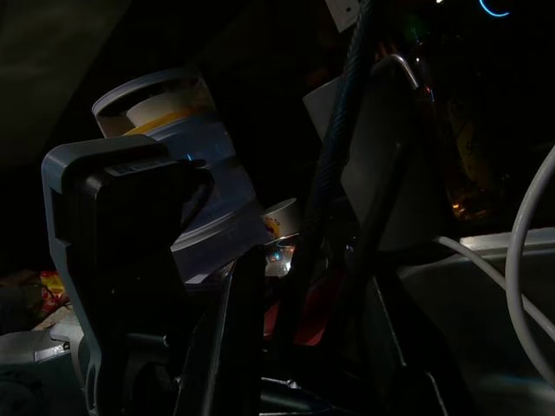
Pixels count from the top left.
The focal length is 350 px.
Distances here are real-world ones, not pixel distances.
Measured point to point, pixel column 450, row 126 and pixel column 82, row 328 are 41.5 centimeters apart.
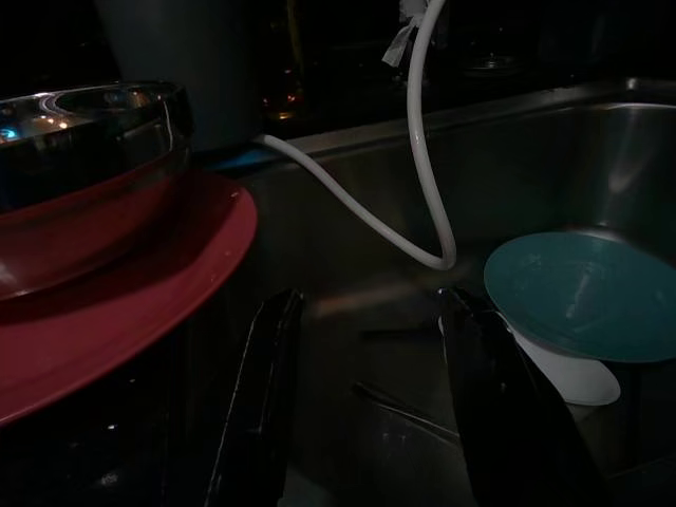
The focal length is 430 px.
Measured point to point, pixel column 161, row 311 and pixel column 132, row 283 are 2.9 centimeters apart.
